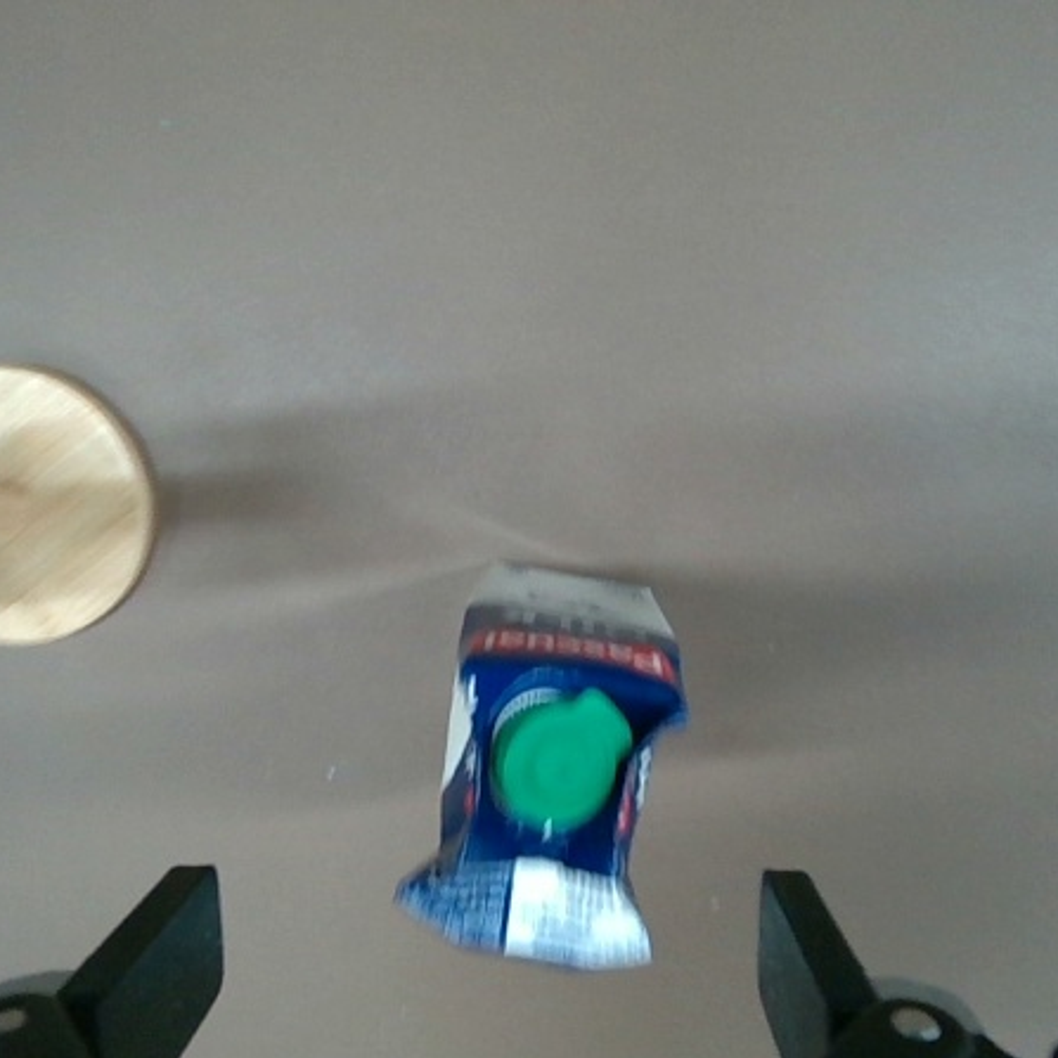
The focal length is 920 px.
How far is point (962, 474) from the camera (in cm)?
41.1
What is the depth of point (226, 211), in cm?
39.5
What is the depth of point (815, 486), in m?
0.412
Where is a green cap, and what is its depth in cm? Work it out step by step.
Location: (557, 756)
Edges: (498, 785), (631, 741)
Apparent size = √((631 - 498)² + (785 - 741)²) = 140 px
True size ≈ 3.5 cm
Distance = focal length · true size / apparent size = 920 · 3.5 / 140 = 23.0 cm
